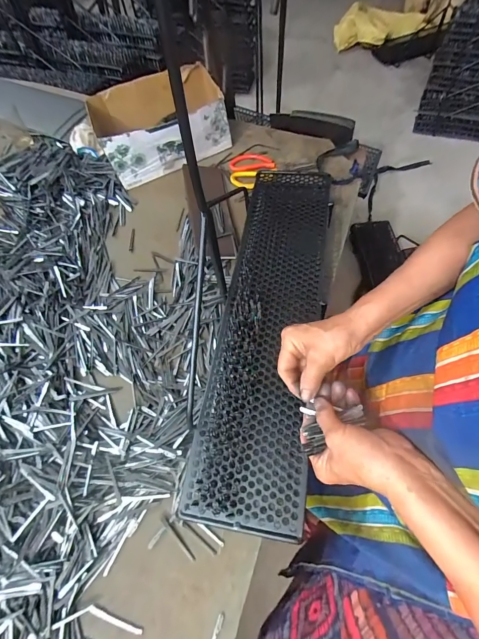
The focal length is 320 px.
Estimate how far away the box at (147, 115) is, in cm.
73.7
